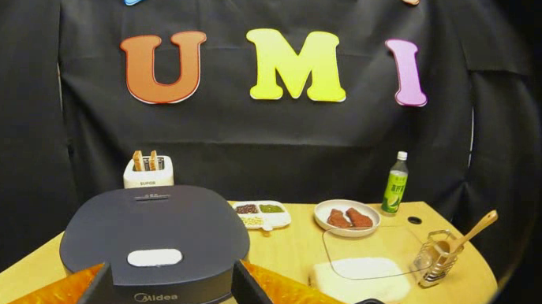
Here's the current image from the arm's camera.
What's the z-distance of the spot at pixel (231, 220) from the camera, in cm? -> 27.4 cm
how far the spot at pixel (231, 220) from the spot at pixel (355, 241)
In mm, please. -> 405 mm
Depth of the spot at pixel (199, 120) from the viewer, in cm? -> 80.2 cm
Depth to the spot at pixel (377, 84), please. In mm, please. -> 841 mm
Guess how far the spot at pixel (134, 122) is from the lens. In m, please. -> 0.760 m
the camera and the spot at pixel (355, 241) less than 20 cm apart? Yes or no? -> No
